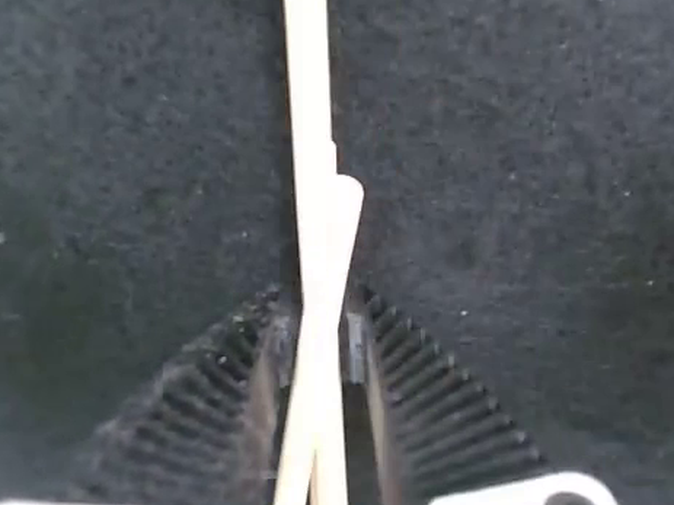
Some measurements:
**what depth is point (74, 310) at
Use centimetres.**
11.8

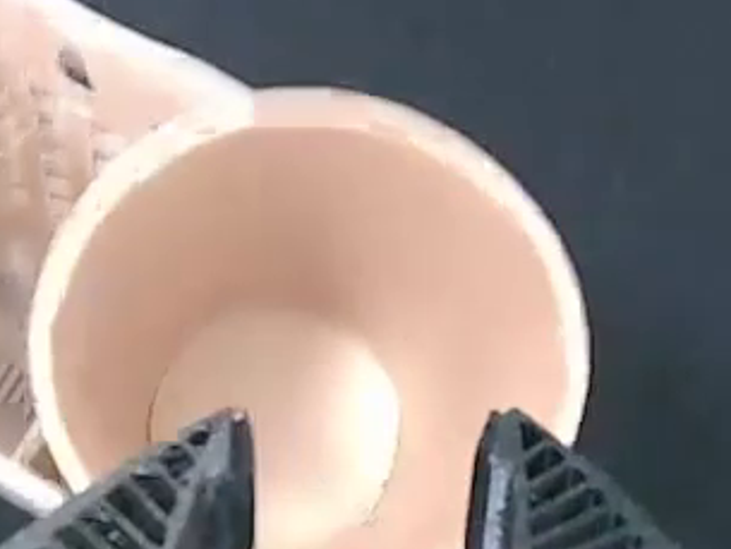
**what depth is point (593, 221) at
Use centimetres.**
35.5

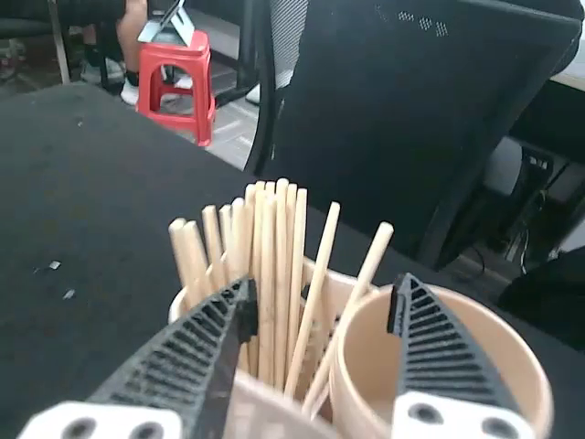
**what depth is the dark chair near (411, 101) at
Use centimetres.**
57.9

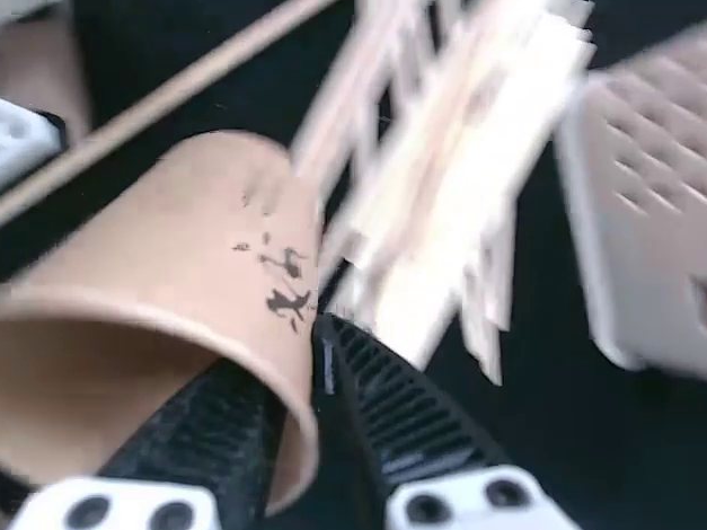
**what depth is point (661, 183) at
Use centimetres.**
19.7

